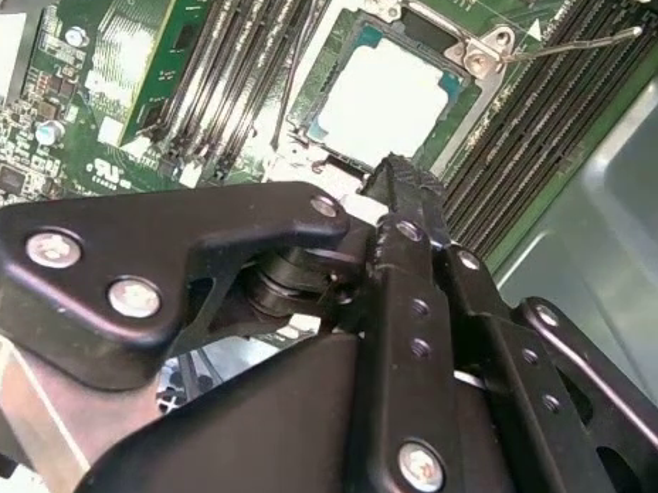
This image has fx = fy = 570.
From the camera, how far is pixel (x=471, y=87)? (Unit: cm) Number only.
22.7
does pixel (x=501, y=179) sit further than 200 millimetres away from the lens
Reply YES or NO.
YES
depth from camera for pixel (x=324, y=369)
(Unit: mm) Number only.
79
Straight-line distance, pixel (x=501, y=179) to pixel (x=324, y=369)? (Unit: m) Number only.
0.191
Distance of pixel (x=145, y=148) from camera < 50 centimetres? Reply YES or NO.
YES
